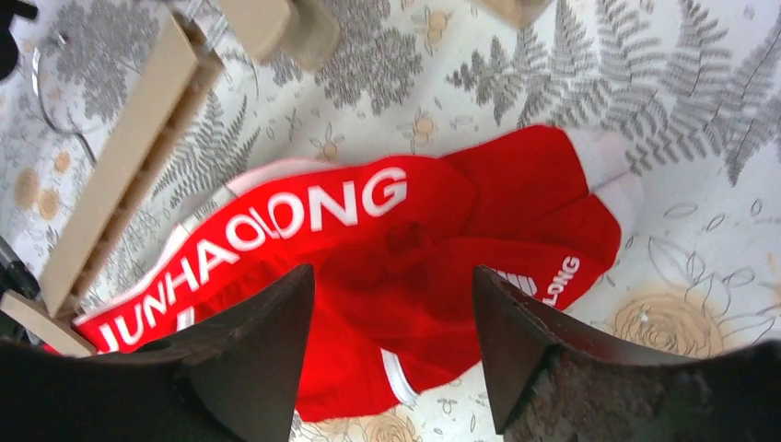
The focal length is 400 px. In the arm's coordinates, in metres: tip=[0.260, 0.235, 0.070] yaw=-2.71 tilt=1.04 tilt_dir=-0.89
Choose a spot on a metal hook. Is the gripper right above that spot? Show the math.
Metal hook: at (58, 40)
Going straight down, the gripper lands at: (423, 271)
Offset right in the image ≈ -0.362 m
Offset up in the image ≈ 0.209 m
Image right, in the arm's axes = (cos(yaw), sin(yaw)) = (cos(-2.71), sin(-2.71)) = (-0.908, -0.418)
Image up, in the arm's axes = (-sin(yaw), cos(yaw)) = (0.418, -0.908)
Move = offset right × image right + offset up × image up = -0.362 × (-0.908, -0.418) + 0.209 × (0.418, -0.908) = (0.416, -0.038) m
Target = tip + move = (0.260, 0.235) + (0.416, -0.038) = (0.676, 0.197) m
Distance to move = √(0.416² + (-0.038)²) = 0.418 m
Lined up (within 0.02 m)? 0.418 ≥ 0.02, so no
